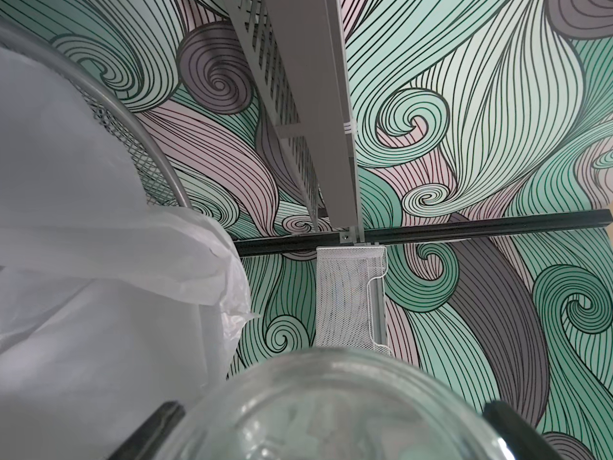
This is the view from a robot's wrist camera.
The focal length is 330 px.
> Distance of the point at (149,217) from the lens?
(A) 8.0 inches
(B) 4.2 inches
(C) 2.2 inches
A
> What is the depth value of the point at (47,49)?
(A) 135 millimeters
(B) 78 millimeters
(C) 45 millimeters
A
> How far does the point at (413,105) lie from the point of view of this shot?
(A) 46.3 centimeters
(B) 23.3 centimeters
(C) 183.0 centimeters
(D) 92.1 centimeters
A
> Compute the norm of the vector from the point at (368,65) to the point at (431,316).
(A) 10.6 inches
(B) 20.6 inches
B
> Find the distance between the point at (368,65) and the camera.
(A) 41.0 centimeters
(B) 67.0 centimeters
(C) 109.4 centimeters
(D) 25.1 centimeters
A
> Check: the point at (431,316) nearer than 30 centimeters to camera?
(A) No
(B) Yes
A
